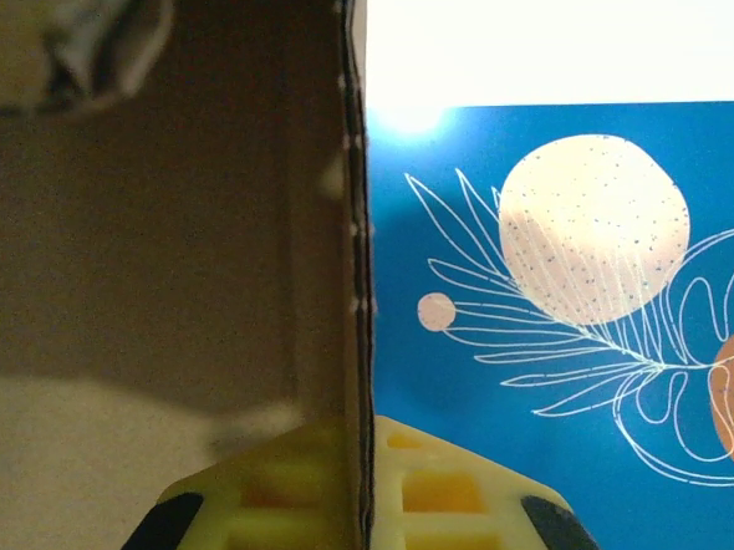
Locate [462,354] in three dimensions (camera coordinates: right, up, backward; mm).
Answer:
(88, -73, -459)

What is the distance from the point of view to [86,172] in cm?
12.0

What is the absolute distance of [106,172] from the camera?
0.392 feet

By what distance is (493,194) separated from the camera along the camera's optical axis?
449 millimetres

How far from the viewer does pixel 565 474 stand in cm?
46.2

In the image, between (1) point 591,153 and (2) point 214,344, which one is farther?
(1) point 591,153

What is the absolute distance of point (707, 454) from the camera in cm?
45.5

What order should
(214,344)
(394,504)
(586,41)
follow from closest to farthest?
1. (394,504)
2. (214,344)
3. (586,41)

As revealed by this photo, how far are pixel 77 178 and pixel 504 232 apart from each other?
0.39m

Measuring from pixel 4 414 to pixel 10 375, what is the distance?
0.01 m

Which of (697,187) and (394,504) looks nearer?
(394,504)

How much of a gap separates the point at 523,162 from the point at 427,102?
0.10 metres

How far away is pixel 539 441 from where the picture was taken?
46.1cm

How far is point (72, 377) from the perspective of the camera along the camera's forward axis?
0.381ft

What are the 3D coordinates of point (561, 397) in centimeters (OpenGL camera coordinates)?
(18.0, -11.3, -45.7)

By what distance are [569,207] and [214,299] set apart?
0.41 metres

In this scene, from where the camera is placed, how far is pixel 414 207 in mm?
453

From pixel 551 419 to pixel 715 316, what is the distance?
0.570ft

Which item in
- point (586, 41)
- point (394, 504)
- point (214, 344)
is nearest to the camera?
point (394, 504)

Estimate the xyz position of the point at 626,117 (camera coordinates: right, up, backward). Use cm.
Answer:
(23.4, 14.2, -44.1)

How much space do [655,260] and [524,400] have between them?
0.17 meters

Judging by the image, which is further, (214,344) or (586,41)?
(586,41)

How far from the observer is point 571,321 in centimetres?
45.3
